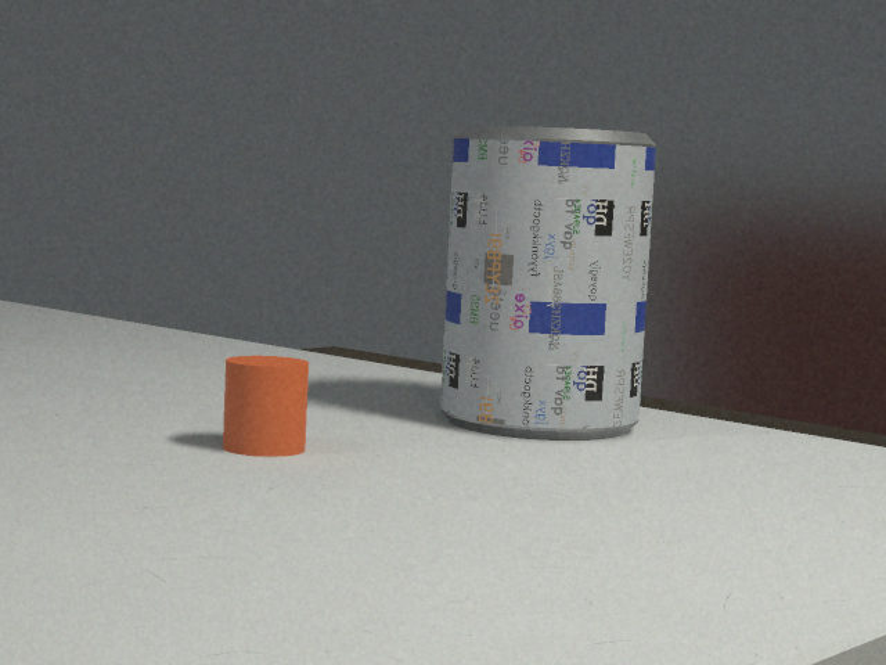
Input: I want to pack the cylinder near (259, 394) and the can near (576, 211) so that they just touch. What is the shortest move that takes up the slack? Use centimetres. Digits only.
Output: 7.2
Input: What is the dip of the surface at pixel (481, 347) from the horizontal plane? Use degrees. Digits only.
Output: 90
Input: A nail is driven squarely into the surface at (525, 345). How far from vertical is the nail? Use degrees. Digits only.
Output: 90
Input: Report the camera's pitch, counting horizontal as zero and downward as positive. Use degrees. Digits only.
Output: 6
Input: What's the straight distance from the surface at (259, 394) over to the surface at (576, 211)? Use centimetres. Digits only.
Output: 13.1
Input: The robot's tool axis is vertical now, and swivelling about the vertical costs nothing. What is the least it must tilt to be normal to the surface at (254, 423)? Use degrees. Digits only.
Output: 90
